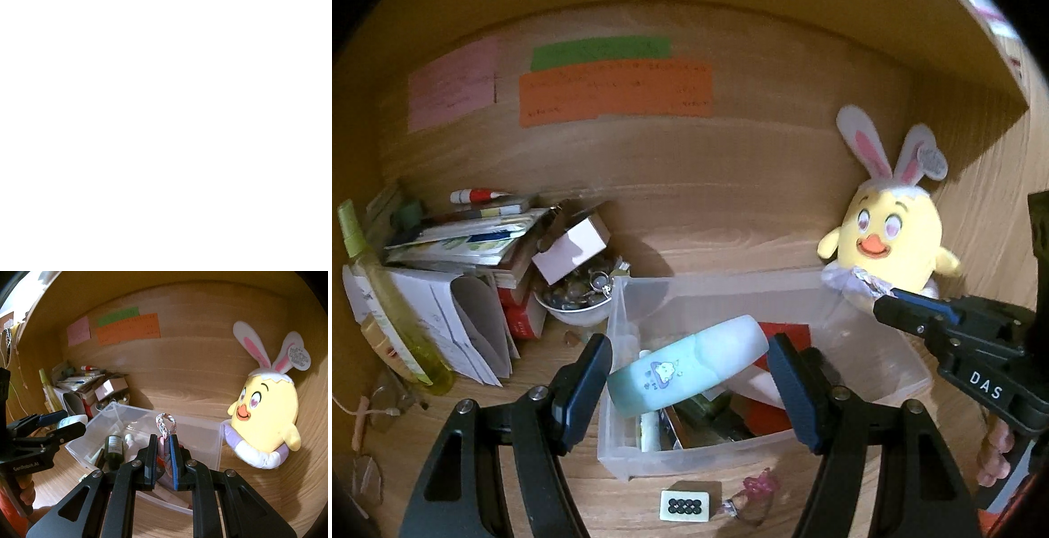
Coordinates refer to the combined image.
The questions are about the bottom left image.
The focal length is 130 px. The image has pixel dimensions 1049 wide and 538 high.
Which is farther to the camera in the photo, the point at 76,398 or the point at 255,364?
the point at 76,398

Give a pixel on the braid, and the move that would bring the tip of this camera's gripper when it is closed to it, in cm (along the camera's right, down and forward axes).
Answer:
[166, 423], offset (0.5, -1.8, 1.6)

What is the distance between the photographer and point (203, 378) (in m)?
0.293

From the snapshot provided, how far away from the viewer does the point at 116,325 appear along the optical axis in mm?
280

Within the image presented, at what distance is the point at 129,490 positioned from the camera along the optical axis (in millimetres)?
53

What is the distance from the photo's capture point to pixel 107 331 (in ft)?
0.979

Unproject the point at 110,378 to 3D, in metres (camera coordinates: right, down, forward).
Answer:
(-0.137, -0.076, 0.316)

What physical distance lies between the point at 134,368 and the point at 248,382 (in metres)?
0.290

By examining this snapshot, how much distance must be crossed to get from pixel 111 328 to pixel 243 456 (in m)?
0.423

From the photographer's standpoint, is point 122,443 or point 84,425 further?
point 122,443

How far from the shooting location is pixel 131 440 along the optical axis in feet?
0.850

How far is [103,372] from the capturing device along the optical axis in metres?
0.375

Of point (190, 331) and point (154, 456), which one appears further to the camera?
point (190, 331)

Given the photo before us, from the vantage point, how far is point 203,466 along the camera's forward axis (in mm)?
72

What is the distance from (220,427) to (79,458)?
256 millimetres

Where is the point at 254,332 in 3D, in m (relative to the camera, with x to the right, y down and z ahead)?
(0.178, -0.143, 0.162)

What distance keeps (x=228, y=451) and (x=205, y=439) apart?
2.52 inches

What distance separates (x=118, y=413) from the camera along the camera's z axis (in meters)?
0.315
